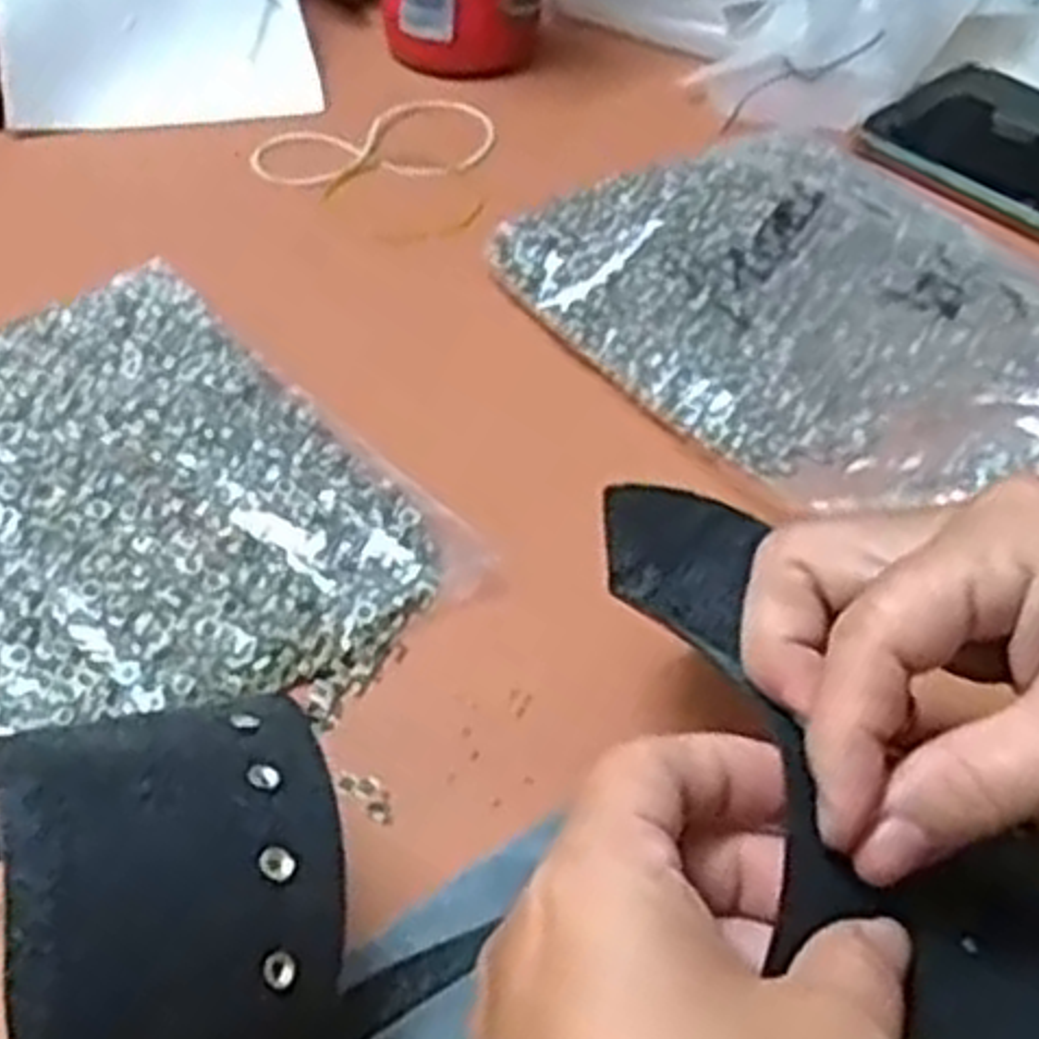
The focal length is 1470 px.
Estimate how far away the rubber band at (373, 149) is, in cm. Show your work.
Opposite edges: (248, 161), (497, 129)
Physical size ≈ 9.8 cm
Size in pixels = √((497 - 248)² + (161 - 129)²) = 251 px
Depth = focal length · physical size / size in pixels = 1470 · 9.8 / 251 = 57.4 cm
